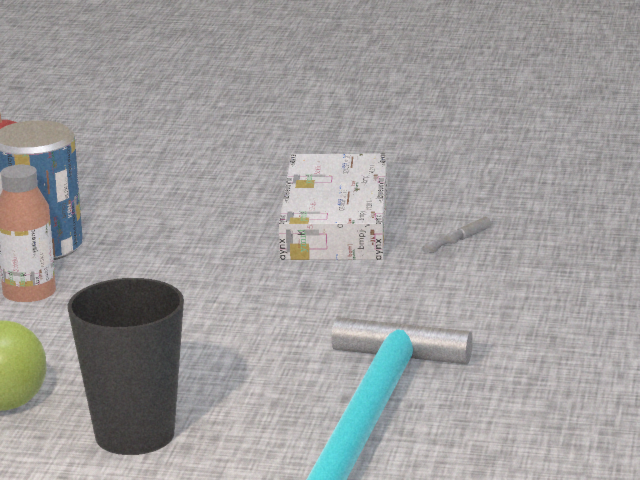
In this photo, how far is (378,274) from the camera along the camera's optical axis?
1.80m

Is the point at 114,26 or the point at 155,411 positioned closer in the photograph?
the point at 155,411

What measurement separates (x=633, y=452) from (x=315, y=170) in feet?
1.72

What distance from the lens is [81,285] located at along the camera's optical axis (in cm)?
179.3

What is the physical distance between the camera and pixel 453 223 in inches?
74.61

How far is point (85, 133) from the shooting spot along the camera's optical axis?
2123 mm

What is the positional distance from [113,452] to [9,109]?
0.75 metres

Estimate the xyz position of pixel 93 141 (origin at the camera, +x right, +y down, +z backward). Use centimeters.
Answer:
(-23.1, -10.0, -210.2)

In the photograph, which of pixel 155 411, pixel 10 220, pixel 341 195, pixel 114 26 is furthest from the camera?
pixel 114 26

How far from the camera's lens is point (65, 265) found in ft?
6.01

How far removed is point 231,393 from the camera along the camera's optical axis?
63.35 inches

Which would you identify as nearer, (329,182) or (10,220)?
(10,220)

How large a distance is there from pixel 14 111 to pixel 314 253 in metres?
0.50

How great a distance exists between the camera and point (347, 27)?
2414mm

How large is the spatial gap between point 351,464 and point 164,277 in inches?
15.14

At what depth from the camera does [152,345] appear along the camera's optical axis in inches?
58.38

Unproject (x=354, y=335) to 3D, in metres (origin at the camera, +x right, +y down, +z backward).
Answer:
(0.028, 0.076, -1.652)
